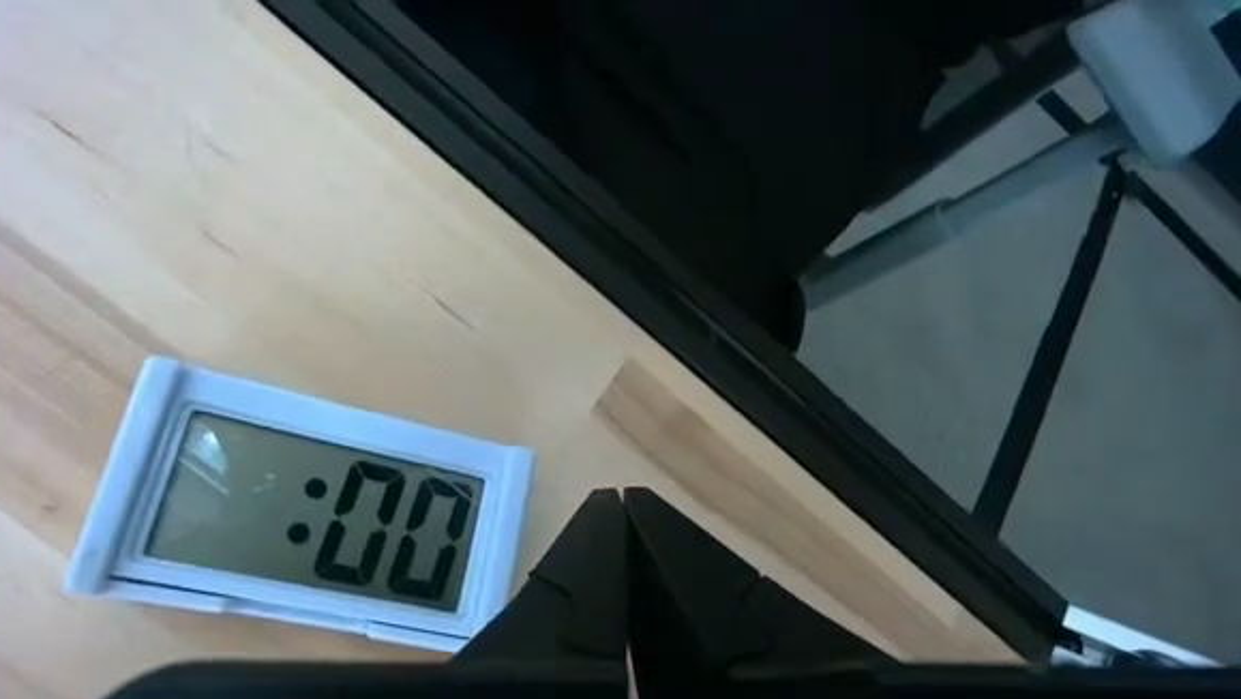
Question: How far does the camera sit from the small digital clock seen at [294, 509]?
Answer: 10.3 cm

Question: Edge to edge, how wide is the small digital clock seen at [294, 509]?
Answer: 3.2 cm

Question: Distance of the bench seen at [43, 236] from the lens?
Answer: 11.3 cm

